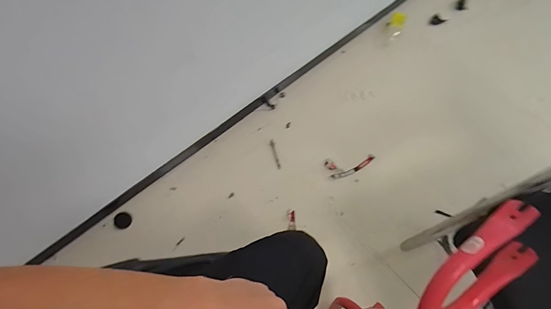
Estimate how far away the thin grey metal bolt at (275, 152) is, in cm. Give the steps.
Edge pixels: (270, 139), (280, 169)
Physical size: about 10.6 cm
Apparent size = sqrt((280 - 270)^2 + (169 - 139)^2) = 32 px
Focal length: about 340 px
Depth = focal length * physical size / apparent size = 340 * 10.6 / 32 = 112.6 cm
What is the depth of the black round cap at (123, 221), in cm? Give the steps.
Edge pixels: (113, 220), (132, 220)
Physical size: about 6.1 cm
Apparent size = 132 - 113 = 19 px
Depth = focal length * physical size / apparent size = 340 * 6.1 / 19 = 109.2 cm
